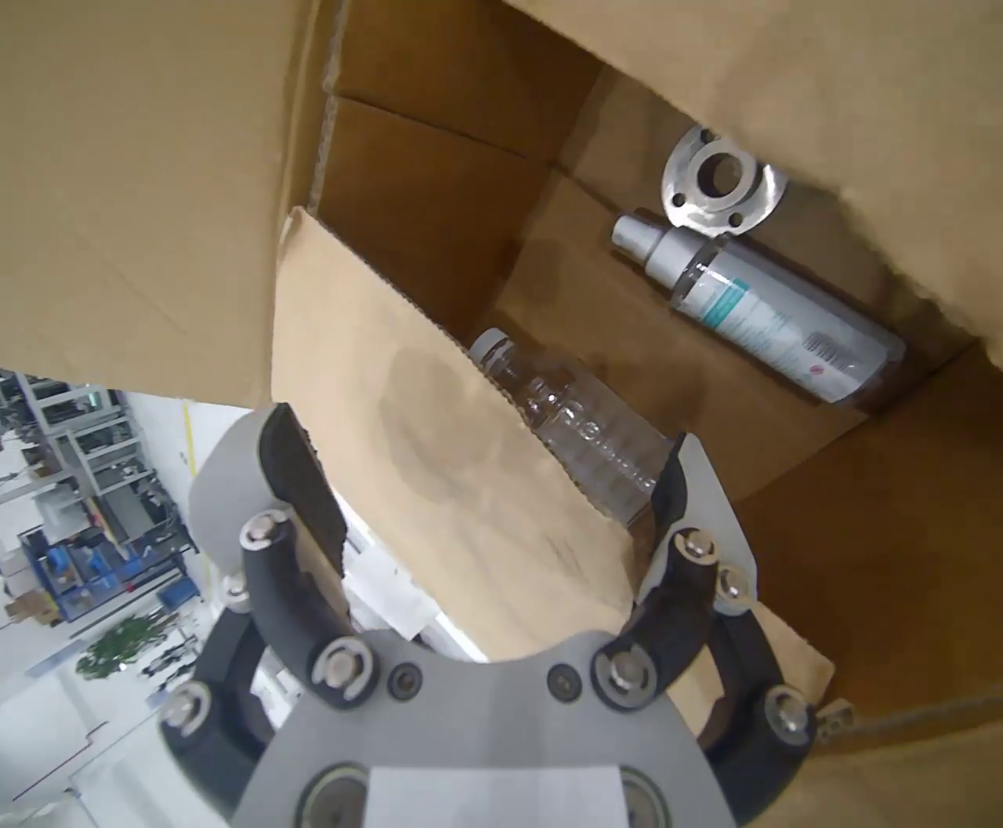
Quick question, how long is the bottle located at <778, 317>? A rough figure will do. Use a full sentence.
The length of the bottle located at <778, 317> is about 14 centimetres.
How much distance separates the camera from the box located at <482, 154>? A rough figure will do. Use a full sentence.
Seen from the camera, the box located at <482, 154> lies at a depth of 17 centimetres.
